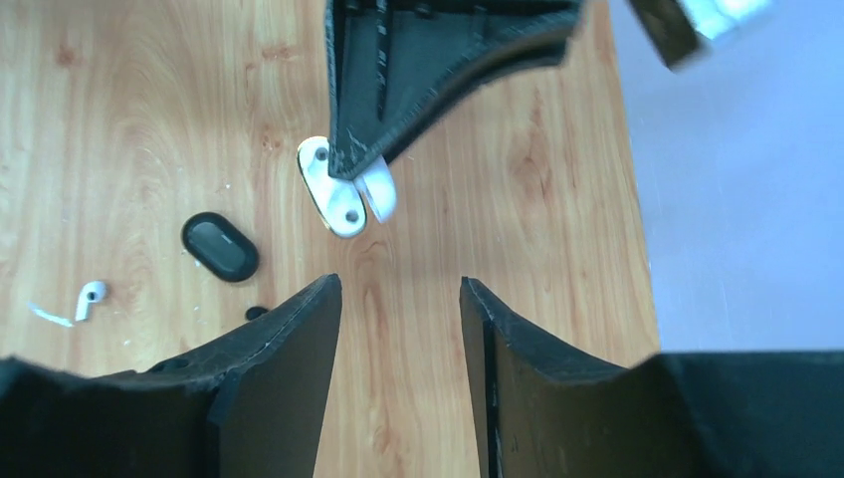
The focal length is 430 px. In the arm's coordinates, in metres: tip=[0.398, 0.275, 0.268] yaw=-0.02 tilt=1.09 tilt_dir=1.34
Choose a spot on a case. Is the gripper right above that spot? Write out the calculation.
Case: pixel (336, 190)
Going straight down, the gripper lands at: (308, 303)
Gap right in the picture ≈ -0.011 m (measured parallel to the ground, though from here the point appears right of the landing spot)
Gap up in the picture ≈ 0.052 m
Picture right, in the arm's axes = (cos(yaw), sin(yaw)) = (cos(-0.02), sin(-0.02)) = (1.000, -0.020)
Picture up, in the arm's axes = (-sin(yaw), cos(yaw)) = (0.020, 1.000)
Move = gap right · picture right + gap up · picture up = -0.011 · (1.000, -0.020) + 0.052 · (0.020, 1.000) = (-0.010, 0.052) m
Goal = tip + move = (0.398, 0.275) + (-0.010, 0.052) = (0.388, 0.327) m
Length of the move = √((-0.010)² + 0.052²) = 0.053 m
Lined up (within 0.02 m)? 0.053 ≥ 0.02, so no
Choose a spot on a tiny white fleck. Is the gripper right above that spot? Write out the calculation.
Tiny white fleck: pixel (48, 315)
Going straight down, the gripper lands at: (308, 303)
Gap right in the picture ≈ -0.191 m
Gap up in the picture ≈ -0.010 m
Picture right, in the arm's axes = (cos(yaw), sin(yaw)) = (cos(-0.02), sin(-0.02)) = (1.000, -0.020)
Picture up, in the arm's axes = (-sin(yaw), cos(yaw)) = (0.020, 1.000)
Move = gap right · picture right + gap up · picture up = -0.191 · (1.000, -0.020) + (-0.010) · (0.020, 1.000) = (-0.191, -0.006) m
Goal = tip + move = (0.398, 0.275) + (-0.191, -0.006) = (0.207, 0.269) m
Length of the move = √((-0.191)² + (-0.006)²) = 0.191 m
Lined up (within 0.02 m)? 0.191 ≥ 0.02, so no
